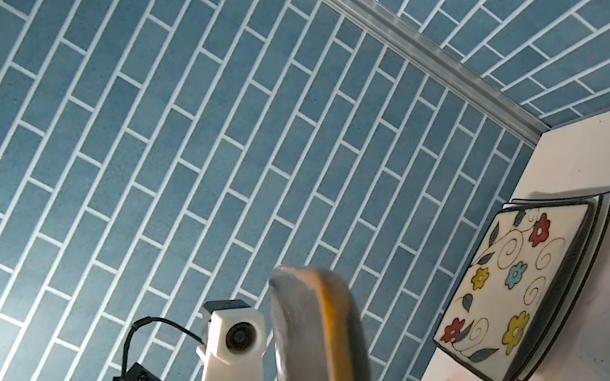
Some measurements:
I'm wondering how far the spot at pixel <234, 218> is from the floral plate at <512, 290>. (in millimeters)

Approx. 444 millimeters.

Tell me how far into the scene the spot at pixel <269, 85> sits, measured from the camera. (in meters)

Approx. 0.754 meters.

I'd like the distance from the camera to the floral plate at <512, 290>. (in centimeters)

Approx. 48.6 centimeters.

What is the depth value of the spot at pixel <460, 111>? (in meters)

Approx. 0.763 meters.

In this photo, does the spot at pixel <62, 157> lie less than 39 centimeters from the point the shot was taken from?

No.

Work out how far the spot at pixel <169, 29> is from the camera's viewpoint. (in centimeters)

Approx. 75.4 centimeters.

